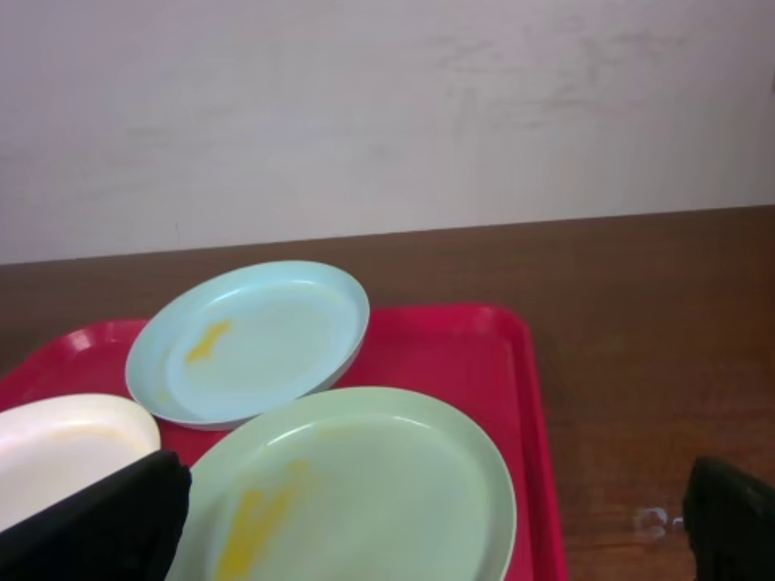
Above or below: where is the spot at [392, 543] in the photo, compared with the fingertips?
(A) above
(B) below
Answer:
B
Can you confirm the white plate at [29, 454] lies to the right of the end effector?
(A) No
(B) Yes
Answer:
A
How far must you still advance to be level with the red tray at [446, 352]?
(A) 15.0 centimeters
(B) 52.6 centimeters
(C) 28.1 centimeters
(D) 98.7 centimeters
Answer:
C
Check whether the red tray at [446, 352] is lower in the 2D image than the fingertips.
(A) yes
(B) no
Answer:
B
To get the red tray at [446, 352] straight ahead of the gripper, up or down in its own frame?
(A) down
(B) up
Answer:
A
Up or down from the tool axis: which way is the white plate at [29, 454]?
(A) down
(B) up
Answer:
A
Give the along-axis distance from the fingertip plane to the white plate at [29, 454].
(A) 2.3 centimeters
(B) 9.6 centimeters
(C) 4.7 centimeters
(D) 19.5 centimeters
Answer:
D
